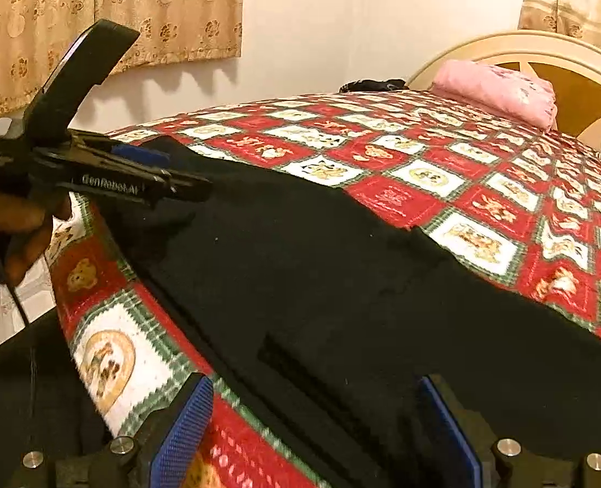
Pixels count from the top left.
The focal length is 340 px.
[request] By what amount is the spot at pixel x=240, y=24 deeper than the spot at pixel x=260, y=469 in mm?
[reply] 1237
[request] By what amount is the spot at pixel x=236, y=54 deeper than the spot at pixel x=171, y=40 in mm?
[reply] 244
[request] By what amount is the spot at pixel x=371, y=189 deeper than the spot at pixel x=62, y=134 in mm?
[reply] 185
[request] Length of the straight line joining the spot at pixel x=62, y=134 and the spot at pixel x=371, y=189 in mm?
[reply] 279
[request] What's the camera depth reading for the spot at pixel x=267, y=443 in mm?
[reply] 120
